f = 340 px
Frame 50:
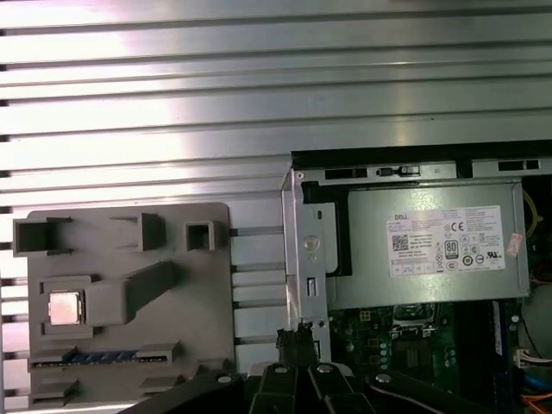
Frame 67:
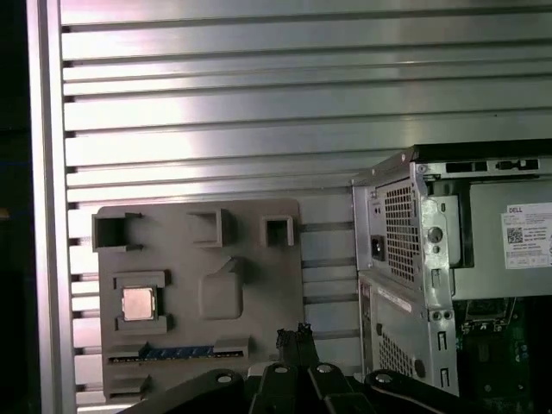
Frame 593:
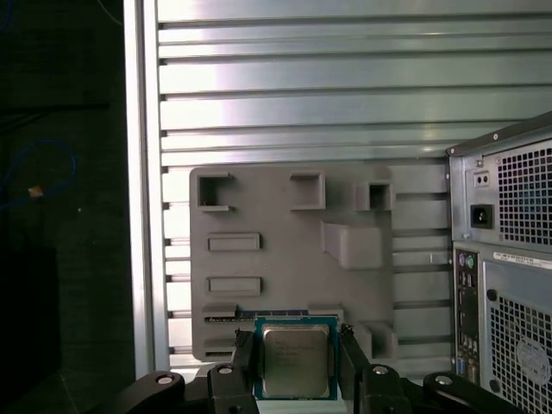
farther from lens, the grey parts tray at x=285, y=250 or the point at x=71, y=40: The point at x=71, y=40.
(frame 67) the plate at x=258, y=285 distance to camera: 36.9 centimeters.
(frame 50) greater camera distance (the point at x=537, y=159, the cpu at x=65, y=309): The cpu at x=65, y=309.
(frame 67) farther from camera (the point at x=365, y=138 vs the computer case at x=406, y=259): The point at x=365, y=138.
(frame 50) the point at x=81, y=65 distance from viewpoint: 38.3 centimeters.
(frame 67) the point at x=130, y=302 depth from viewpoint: 35.1 centimeters.
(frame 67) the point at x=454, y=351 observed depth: 20.6 centimeters.
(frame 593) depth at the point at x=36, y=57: 121.6 centimeters.
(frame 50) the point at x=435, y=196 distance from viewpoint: 22.4 centimeters.
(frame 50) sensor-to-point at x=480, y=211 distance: 22.5 centimeters.
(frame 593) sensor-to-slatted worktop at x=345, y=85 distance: 37.6 centimeters.
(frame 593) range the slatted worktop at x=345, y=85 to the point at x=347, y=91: 0.6 centimeters.
